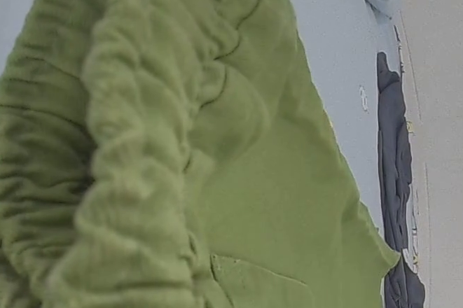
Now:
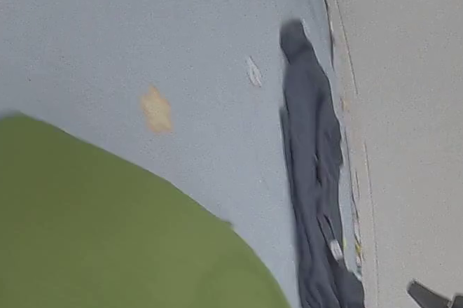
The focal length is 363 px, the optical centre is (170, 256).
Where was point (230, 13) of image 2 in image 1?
[351, 49]
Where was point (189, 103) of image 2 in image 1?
[340, 123]
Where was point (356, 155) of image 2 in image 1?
[417, 175]
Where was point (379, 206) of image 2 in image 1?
[435, 223]
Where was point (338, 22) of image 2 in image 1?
[406, 52]
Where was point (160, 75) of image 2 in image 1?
[328, 100]
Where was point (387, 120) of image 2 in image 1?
[447, 146]
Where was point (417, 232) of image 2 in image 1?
out of view
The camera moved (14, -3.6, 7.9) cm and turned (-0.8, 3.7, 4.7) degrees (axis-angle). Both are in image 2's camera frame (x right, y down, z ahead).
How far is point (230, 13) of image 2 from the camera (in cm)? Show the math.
Match in image 1: (351, 49)
Lens distortion: too large to triangulate
Depth by eye ≈ 39.9 cm
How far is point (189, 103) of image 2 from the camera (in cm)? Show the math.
Match in image 1: (340, 123)
Lens distortion: too large to triangulate
Depth by eye ≈ 31.2 cm
